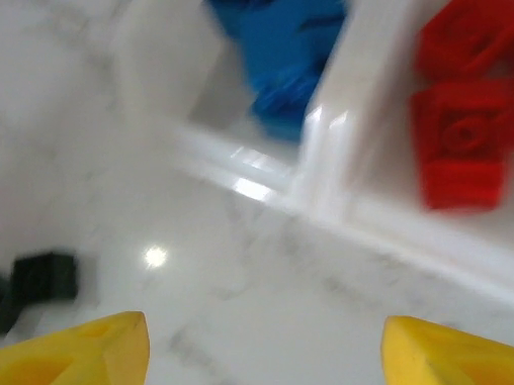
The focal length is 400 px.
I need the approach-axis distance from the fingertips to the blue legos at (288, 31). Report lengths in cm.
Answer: 13.3 centimeters
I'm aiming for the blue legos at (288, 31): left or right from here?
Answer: right
